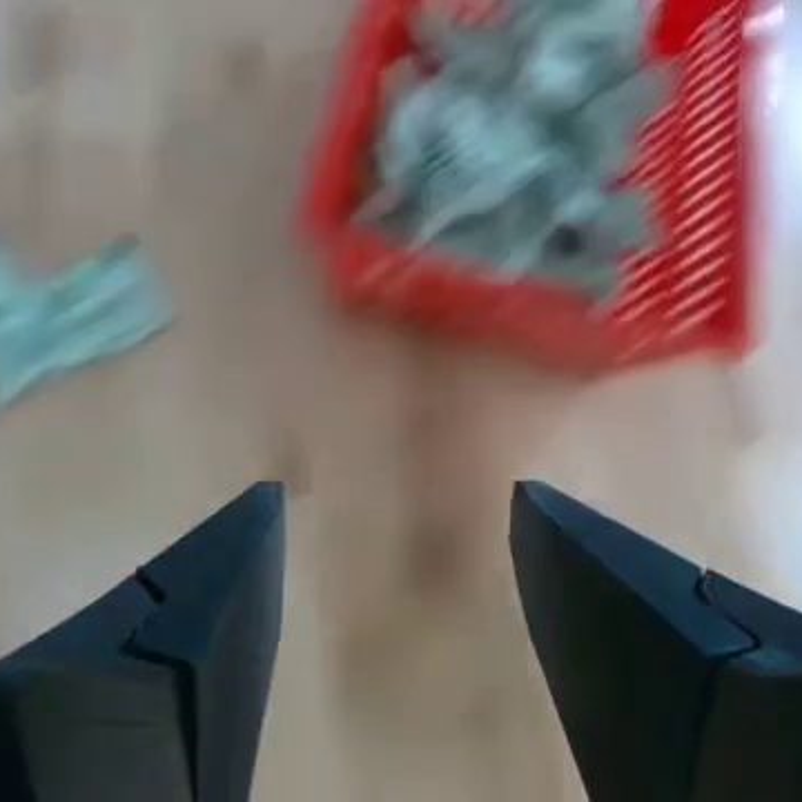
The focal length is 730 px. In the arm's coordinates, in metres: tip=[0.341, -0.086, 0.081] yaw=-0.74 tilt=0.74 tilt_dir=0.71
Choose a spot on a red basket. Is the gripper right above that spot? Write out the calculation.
Red basket: at (442, 299)
Where the gripper would land: (344, 592)
Offset right in the picture ≈ 0.021 m
Offset up in the picture ≈ 0.068 m
Picture right, in the arm's axes = (cos(yaw), sin(yaw)) = (cos(-0.74), sin(-0.74)) = (0.738, -0.674)
Picture up, in the arm's axes = (-sin(yaw), cos(yaw)) = (0.674, 0.738)
Move = offset right × picture right + offset up × picture up = 0.021 × (0.738, -0.674) + 0.068 × (0.674, 0.738) = (0.061, 0.036) m
New position = tip + move = (0.341, -0.086) + (0.061, 0.036) = (0.402, -0.050) m
Length of the move = √(0.061² + 0.036²) = 0.071 m
Lined up (within 0.02 m)? 0.071 ≥ 0.02, so no
